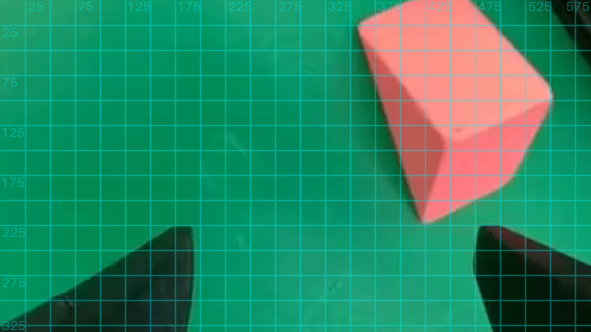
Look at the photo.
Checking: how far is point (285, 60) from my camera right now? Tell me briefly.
135 mm.
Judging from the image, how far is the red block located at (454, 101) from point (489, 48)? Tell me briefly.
17 mm or so.
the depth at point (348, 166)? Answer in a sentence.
That's 144 mm.
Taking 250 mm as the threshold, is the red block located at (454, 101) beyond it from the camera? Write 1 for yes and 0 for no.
0
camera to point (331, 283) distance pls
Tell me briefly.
About 149 mm from the camera.
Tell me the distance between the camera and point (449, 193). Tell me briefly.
Looks like 141 mm.
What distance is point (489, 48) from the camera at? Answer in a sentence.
I'd estimate 132 mm.
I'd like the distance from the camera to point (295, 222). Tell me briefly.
143 mm.
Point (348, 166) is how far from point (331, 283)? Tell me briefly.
32 mm or so.
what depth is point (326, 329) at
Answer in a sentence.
The camera is 151 mm from point (326, 329).
